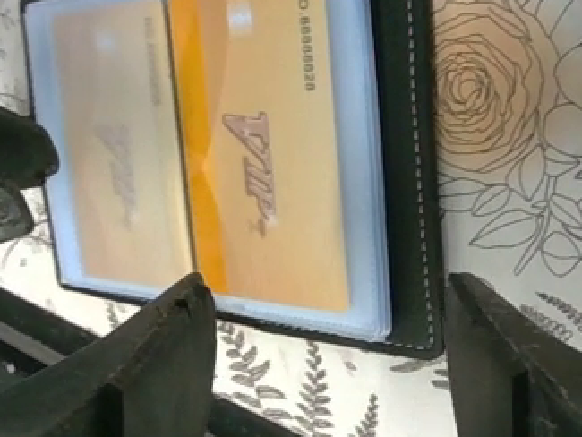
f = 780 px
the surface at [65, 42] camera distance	24.8 cm
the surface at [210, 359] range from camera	14.3 cm
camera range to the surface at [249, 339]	23.5 cm
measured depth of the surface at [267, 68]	19.5 cm
